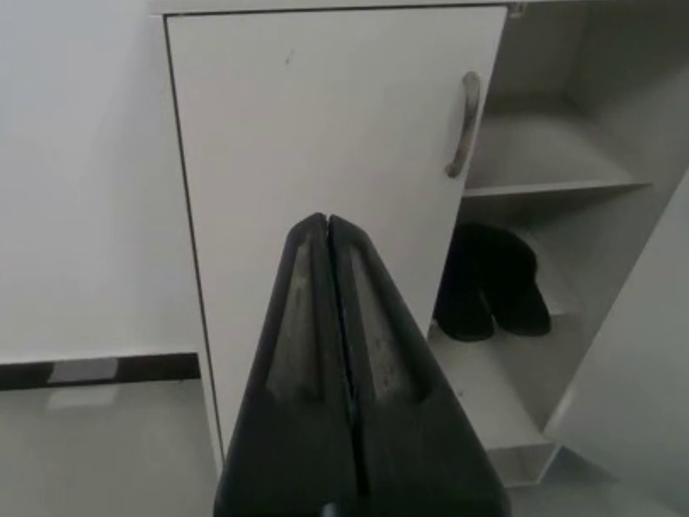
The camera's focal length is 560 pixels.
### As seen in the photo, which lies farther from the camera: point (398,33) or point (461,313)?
Point (461,313).

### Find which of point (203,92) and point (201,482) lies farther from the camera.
Point (201,482).

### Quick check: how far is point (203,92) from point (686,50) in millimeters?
Roughly 525 millimeters.

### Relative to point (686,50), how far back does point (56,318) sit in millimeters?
Roughly 284 millimeters.

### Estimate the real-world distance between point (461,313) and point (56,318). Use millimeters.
Roughly 677 millimeters.

